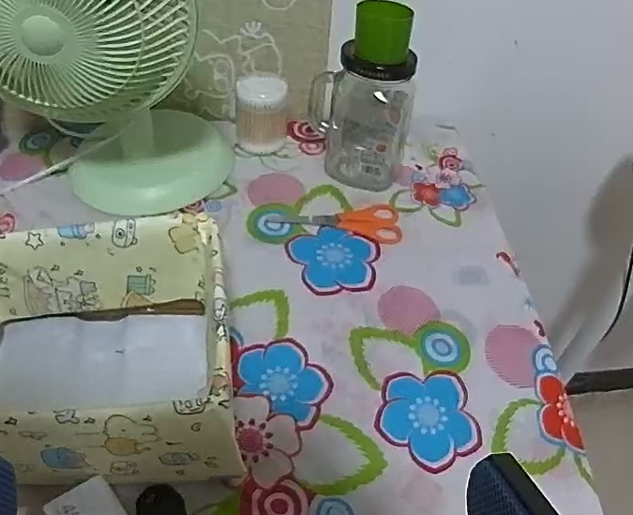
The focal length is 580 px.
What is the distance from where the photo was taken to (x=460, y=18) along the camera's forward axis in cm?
61.6

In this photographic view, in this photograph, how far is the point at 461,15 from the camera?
613 mm

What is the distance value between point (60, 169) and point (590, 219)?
777mm

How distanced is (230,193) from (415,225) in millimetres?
186

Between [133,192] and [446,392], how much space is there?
0.34 metres

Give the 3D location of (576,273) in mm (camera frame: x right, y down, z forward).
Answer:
(461, 22, 949)

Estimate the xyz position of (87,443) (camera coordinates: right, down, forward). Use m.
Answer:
(-0.127, 0.104, 0.293)

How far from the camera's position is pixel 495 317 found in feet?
1.59

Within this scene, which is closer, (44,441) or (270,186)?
(44,441)

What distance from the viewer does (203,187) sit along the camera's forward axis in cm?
56.2

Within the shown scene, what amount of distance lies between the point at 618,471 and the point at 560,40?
1.00m

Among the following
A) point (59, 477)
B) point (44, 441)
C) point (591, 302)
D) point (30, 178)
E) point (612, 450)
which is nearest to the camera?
point (44, 441)

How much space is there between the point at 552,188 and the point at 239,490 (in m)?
0.66

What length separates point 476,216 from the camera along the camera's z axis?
1.899 ft

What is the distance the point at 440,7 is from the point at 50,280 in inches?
19.72

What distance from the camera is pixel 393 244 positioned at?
0.54 meters

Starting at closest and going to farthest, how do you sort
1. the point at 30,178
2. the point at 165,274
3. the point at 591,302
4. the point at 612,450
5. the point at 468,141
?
1. the point at 165,274
2. the point at 30,178
3. the point at 468,141
4. the point at 591,302
5. the point at 612,450

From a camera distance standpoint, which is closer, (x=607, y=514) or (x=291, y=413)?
(x=291, y=413)

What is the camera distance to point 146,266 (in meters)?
0.41

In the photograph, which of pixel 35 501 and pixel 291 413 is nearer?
pixel 35 501

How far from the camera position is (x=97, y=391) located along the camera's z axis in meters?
0.39

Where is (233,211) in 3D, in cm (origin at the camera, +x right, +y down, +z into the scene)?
(-7.9, -4.4, 55.1)

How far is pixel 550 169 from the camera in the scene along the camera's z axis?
784 mm
